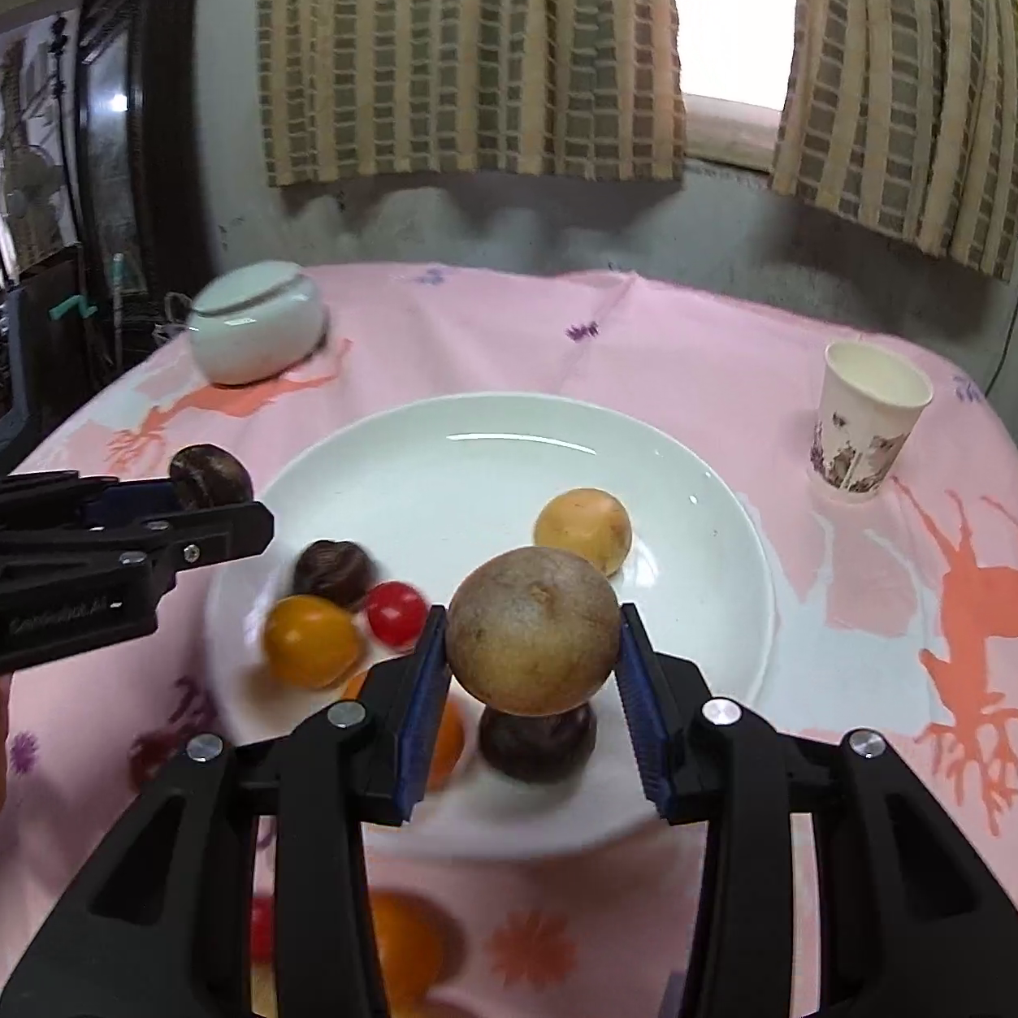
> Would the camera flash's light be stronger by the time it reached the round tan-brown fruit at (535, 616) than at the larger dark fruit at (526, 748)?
yes
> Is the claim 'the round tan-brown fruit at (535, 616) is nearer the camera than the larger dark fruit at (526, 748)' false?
no
